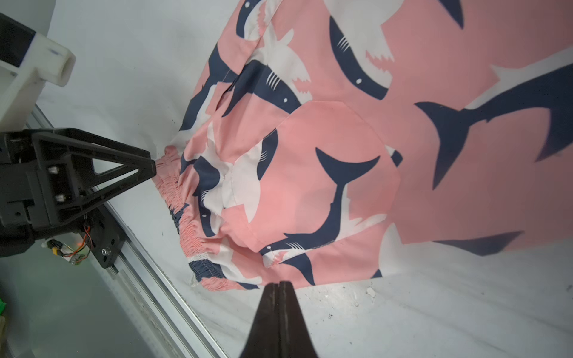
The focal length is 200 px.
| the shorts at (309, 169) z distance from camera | 19cm |
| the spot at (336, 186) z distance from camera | 18cm |
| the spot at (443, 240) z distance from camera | 16cm |
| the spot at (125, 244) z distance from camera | 31cm |
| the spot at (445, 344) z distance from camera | 17cm |
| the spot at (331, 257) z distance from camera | 19cm |
